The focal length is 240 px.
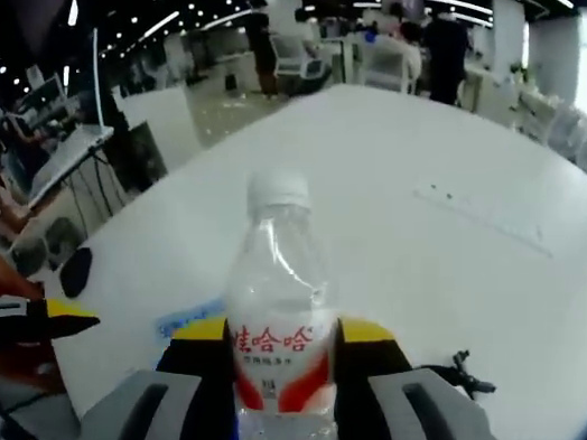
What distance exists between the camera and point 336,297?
23.7 cm

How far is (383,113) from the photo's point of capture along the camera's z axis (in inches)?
23.33

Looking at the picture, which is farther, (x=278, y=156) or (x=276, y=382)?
(x=278, y=156)

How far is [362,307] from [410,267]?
0.078 metres

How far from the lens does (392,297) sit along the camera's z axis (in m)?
0.227

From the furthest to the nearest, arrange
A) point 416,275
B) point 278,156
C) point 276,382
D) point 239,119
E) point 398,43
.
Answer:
point 239,119 → point 398,43 → point 278,156 → point 416,275 → point 276,382

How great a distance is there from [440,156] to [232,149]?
1.496 ft

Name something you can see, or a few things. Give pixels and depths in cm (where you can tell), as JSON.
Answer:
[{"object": "white table", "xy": [457, 243], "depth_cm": 26.1}, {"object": "clear plastic water bottle", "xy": [279, 321]}]

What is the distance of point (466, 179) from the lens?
353 mm

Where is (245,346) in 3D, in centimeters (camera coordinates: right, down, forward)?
(-1.9, 5.2, 8.6)

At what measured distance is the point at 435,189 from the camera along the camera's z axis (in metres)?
0.341

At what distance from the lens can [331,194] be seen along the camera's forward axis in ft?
1.173

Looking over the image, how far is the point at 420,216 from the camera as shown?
0.995 ft

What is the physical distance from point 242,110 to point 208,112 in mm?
673

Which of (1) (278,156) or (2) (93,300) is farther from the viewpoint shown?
(1) (278,156)

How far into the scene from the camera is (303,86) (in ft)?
8.269

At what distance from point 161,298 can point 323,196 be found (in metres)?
0.268

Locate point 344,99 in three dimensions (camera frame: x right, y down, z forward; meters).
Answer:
(0.176, -0.407, 0.717)
